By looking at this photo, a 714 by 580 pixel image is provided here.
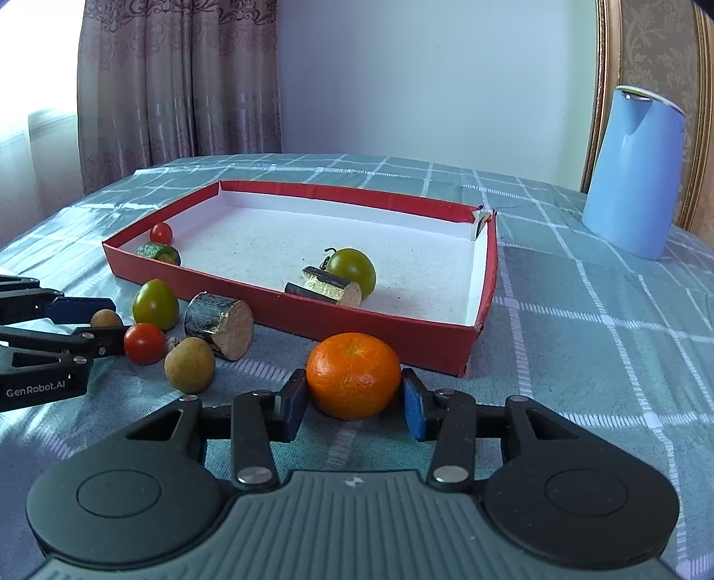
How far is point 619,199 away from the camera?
33.4cm

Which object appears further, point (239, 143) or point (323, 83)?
point (239, 143)

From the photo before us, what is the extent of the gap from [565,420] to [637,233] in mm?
432

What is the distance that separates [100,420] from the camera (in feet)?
0.43

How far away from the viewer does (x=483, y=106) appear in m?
0.91

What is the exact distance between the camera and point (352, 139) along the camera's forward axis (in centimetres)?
120.3

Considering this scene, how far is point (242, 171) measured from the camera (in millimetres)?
548

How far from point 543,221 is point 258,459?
1.479ft

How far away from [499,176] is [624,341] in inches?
19.57

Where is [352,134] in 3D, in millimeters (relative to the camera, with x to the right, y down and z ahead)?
(-11, -640, 1195)

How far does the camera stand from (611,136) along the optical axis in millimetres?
328

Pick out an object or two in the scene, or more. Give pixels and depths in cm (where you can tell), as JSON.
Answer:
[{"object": "blue kettle", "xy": [633, 173]}, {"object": "checked teal tablecloth", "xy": [602, 339], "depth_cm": 19.7}, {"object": "green tomato", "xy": [352, 267], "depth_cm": 21.5}, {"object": "cherry tomato", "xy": [160, 233], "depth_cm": 28.7}, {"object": "red tray", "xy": [484, 285]}, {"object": "mandarin orange", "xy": [353, 375], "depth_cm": 12.4}]

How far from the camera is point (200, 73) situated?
0.87 metres

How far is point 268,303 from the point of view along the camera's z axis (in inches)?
7.44

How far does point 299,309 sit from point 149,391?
0.10 meters

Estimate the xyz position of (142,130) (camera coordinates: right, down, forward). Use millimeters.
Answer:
(-679, -537, 802)

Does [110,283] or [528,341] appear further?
[110,283]

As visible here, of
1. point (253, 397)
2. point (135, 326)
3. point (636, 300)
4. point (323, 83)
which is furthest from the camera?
point (323, 83)
